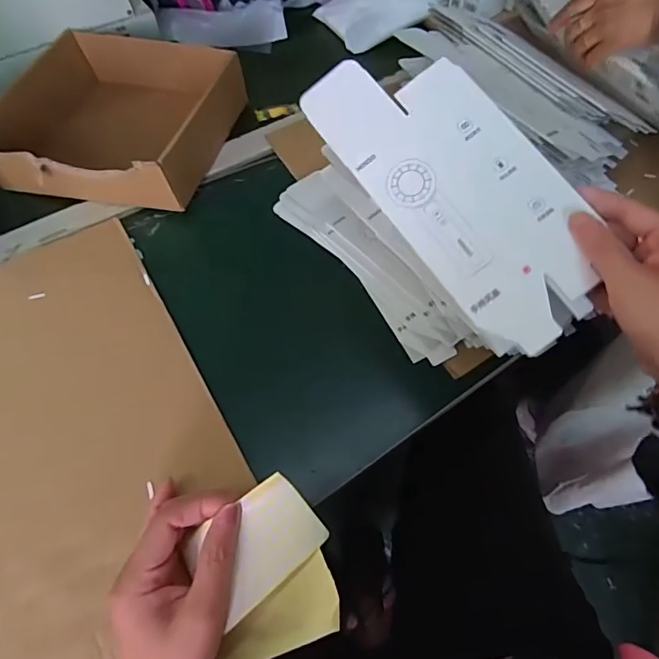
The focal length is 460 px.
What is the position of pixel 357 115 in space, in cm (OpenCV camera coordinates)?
(2.5, -17.6, 36.4)

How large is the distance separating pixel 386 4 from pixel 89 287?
24.42 inches

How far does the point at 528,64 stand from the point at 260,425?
1.806 feet

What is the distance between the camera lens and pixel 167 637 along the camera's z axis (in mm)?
315

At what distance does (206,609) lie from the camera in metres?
0.321

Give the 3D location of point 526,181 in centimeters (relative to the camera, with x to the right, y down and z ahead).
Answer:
(14.9, -11.3, 32.4)

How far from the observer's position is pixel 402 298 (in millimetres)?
472

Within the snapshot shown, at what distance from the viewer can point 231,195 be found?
0.577 metres

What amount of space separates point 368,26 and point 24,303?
615mm

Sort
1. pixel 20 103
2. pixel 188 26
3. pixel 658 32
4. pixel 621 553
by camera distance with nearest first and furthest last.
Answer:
pixel 658 32, pixel 20 103, pixel 188 26, pixel 621 553

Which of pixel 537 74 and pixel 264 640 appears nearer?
pixel 264 640

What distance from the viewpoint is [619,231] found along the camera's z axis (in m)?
0.304

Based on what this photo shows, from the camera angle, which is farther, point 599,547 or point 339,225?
point 599,547

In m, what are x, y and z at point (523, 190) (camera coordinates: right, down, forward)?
(0.147, -0.106, 0.324)

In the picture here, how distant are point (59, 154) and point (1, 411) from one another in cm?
38.6

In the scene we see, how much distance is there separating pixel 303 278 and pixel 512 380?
2.397 ft

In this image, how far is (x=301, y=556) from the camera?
1.149ft

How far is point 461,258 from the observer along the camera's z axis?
1.087 feet

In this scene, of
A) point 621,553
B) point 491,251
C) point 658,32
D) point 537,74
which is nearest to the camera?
point 491,251

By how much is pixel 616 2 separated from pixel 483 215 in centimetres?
33.7

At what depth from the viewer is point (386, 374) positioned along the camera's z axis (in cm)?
60.3

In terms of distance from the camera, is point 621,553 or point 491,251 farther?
point 621,553

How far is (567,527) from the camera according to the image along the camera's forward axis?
1045mm
